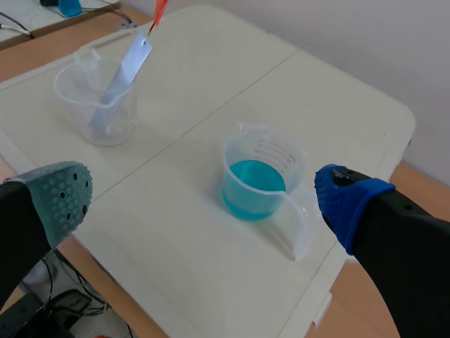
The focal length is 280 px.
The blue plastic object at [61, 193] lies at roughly 9 centimeters from the camera.
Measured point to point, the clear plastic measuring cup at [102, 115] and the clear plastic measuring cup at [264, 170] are 21 centimeters apart.
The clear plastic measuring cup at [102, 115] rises 9 centimeters from the work surface.
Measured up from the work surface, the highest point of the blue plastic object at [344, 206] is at 25 centimeters.
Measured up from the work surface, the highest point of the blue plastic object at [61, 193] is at 24 centimeters.
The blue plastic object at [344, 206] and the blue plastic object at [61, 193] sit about 10 centimeters from each other.
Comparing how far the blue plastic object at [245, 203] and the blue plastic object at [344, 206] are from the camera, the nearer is the blue plastic object at [344, 206].
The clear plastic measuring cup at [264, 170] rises 8 centimeters from the work surface.
